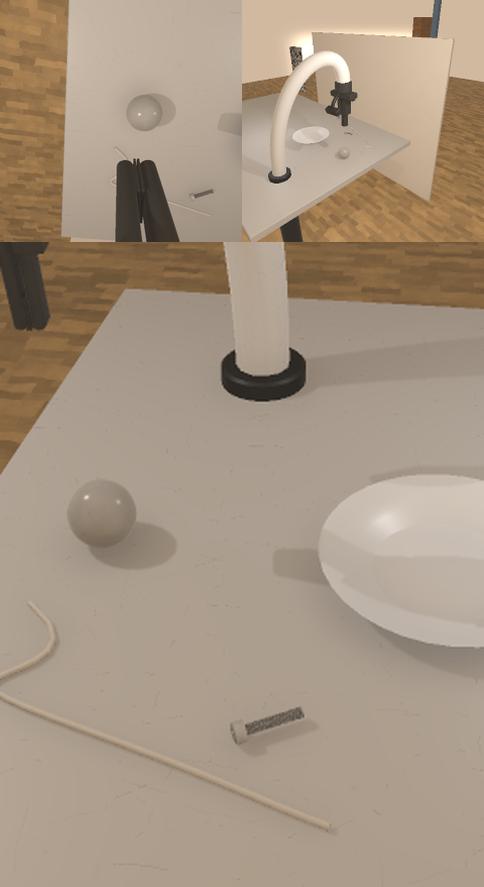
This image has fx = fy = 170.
Please report the distance between the lens and the ball at 144,113. Use inches. A rough figure will do. Spell it out.
Answer:
nine inches
what is distance of the bolt at 200,194 to the camera
Use inches. A rough figure will do. Spell it out.
Answer:
fourteen inches
Compute the depth of pixel 5,82 in camera coordinates. Use inches. A rough figure will do. Spell it out.
Answer:
thirty-five inches
Pixel 220,47 is how far from the camera? Use inches. A rough figure will do. Spell it out.
Answer:
ten inches
I need the actual distance from the bolt at 200,194 to the ball at 144,113, not the on-screen one. Use inches. A rough figure will do. Spell it out.
Answer:
ten inches
how far pixel 220,47 from pixel 238,198
Use inches. A rough figure will do. Spell it out.
Answer:
thirteen inches
depth from camera for pixel 7,238
Use inches. A rough figure will do. Spell it out.
Answer:
fifty-five inches
Estimate depth: pixel 9,147. Use inches. A rough figure will do. Spell it out.
Answer:
forty-one inches
